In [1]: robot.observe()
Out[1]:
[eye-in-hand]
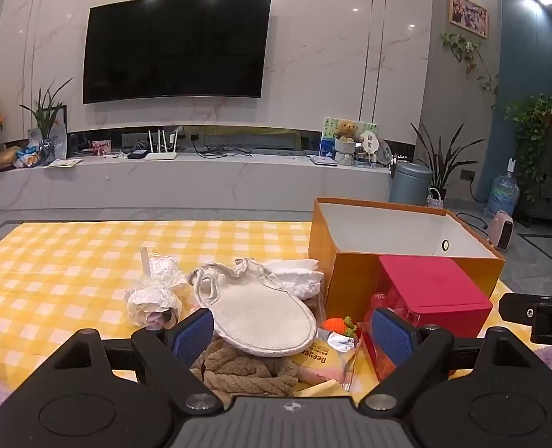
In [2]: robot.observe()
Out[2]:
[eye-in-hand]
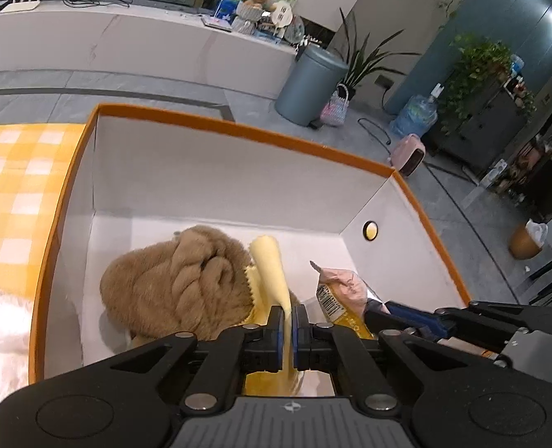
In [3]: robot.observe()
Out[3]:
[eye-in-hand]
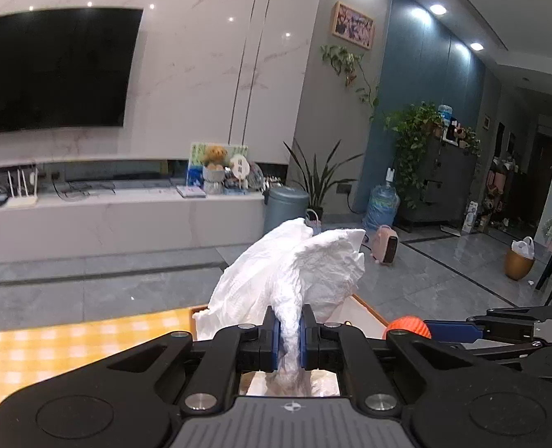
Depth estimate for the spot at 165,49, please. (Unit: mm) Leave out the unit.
1472
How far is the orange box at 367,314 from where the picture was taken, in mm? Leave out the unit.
493
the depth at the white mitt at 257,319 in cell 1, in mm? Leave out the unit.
315
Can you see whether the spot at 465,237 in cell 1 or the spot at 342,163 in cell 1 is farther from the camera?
spot at 342,163 in cell 1
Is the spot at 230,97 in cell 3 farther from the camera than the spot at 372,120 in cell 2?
No
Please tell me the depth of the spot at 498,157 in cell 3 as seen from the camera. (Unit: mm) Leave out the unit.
3931
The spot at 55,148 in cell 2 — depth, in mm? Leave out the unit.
265
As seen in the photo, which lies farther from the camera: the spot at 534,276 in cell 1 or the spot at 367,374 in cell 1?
spot at 534,276 in cell 1
